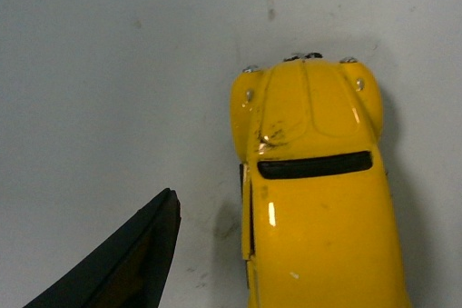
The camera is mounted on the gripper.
Question: How far should you strafe to line up with the yellow toy at (321, 253)?
Answer: 0.2 centimeters to the right

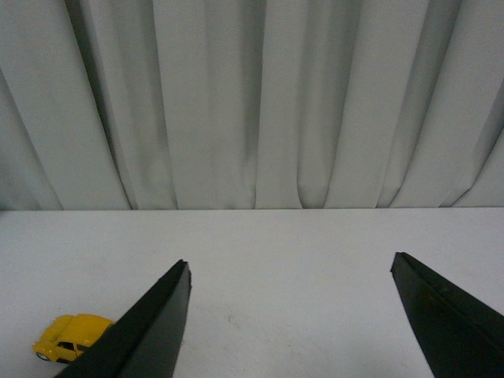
Question: How far should you strafe to line up with the toy at (71, 334)?
Answer: 19.4 centimeters to the left

